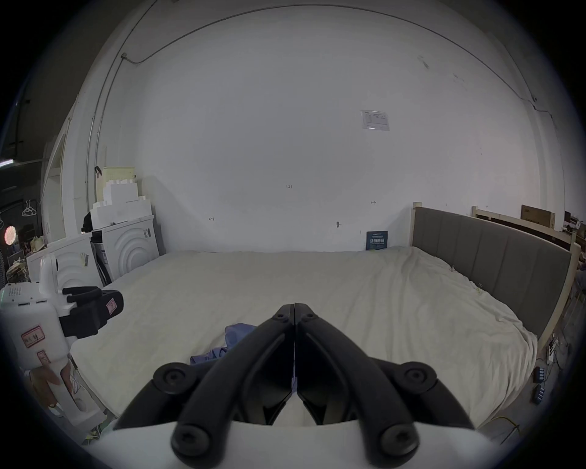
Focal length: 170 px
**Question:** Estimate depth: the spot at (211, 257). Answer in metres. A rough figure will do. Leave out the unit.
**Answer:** 1.12

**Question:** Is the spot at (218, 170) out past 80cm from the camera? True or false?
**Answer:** True

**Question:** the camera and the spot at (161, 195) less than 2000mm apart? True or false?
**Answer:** True

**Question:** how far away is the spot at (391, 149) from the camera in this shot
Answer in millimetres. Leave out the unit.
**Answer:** 1056

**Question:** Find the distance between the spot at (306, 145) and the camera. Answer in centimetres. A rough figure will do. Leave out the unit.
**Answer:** 111

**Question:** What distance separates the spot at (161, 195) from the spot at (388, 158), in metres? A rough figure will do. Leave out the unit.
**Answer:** 1.95

